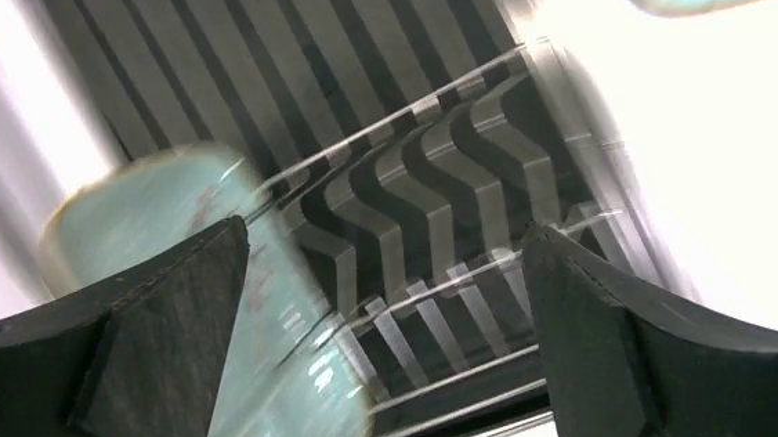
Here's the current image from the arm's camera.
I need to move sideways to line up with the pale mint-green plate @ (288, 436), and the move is 2.4 inches to the left.
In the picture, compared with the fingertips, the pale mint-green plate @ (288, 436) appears lower.
